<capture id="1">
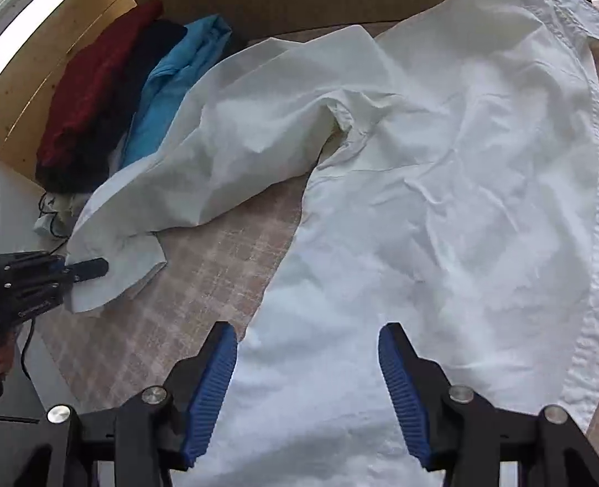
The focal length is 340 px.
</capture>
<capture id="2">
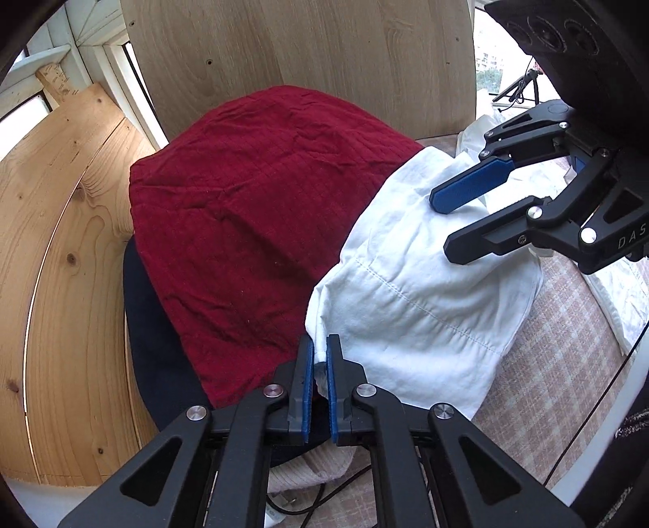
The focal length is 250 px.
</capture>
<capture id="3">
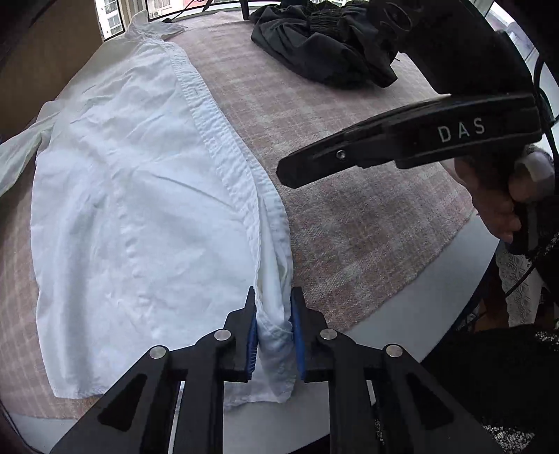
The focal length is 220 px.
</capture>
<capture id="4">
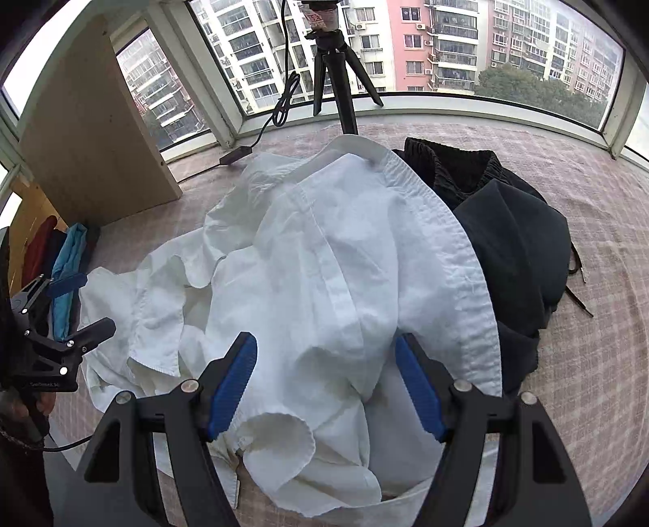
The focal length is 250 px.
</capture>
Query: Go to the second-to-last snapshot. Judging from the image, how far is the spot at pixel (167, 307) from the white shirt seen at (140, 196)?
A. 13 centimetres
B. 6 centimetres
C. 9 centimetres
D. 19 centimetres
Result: C.
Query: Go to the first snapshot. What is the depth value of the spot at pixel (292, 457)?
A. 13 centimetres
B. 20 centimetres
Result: B.
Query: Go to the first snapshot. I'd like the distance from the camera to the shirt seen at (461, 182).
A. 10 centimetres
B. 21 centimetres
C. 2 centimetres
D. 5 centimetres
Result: B.
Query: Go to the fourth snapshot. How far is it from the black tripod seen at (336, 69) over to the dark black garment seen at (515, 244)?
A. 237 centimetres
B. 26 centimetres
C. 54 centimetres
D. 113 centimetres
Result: B.
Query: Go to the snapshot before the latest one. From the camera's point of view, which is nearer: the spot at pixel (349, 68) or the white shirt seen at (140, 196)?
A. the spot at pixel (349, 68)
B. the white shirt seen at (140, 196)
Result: B.
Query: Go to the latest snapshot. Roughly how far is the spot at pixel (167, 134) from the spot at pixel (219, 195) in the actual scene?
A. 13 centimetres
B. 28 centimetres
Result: B.
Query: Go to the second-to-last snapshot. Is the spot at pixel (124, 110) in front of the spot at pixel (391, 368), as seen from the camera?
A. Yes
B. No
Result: B.
